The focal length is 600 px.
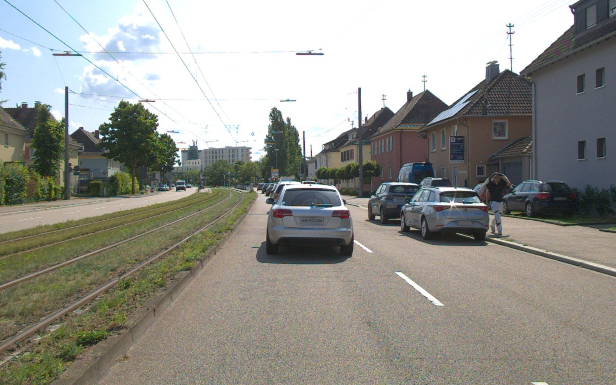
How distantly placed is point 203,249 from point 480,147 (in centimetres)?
3237

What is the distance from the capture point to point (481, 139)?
1605 inches

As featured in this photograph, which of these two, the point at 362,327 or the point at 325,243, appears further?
the point at 325,243

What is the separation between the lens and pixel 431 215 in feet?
54.6

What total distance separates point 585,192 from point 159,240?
18.8m

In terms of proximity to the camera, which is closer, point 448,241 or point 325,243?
point 325,243

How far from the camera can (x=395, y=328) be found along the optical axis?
6.35 meters

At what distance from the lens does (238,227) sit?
19959mm

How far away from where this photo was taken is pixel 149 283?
26.9ft

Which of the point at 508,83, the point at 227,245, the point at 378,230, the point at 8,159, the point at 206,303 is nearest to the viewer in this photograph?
the point at 206,303

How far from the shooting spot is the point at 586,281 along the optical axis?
9.74 meters

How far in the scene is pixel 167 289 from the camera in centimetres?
768

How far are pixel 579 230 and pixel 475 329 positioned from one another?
44.6 feet

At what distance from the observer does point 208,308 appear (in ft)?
23.6

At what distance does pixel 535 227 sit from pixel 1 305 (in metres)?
16.9

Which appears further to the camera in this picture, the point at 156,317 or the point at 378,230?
the point at 378,230

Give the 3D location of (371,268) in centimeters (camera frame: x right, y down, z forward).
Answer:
(113, 131, 1080)

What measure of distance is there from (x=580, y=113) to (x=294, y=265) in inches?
783

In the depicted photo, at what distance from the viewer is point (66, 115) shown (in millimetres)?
58559

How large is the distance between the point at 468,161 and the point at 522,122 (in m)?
4.51

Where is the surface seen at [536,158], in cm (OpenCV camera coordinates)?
(1160, -166, 3045)

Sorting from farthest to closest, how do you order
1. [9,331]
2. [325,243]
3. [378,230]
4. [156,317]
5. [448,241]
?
[378,230] > [448,241] > [325,243] > [156,317] > [9,331]

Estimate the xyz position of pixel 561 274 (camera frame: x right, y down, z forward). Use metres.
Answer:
(4.46, 1.37, 10.61)
